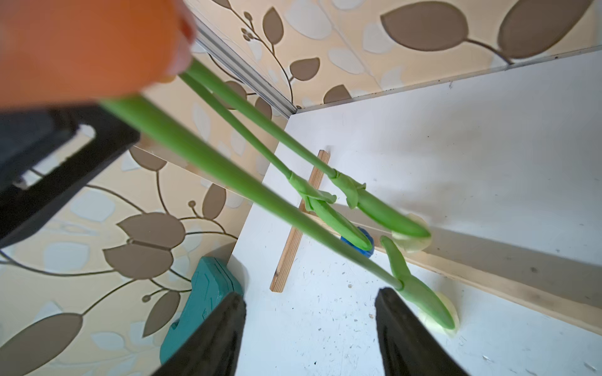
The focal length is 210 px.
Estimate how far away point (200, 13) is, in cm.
45.1
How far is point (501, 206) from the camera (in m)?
0.225
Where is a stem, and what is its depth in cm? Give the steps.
Position in the image: (471, 41)
Endpoints: (468, 38), (513, 62)
Apparent size = sqrt((513 - 468)^2 + (62 - 38)^2) = 51 px
Real size: about 6.3 cm
Distance = focal length * real size / apparent size = 210 * 6.3 / 51 = 25.9 cm
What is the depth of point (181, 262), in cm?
55.2
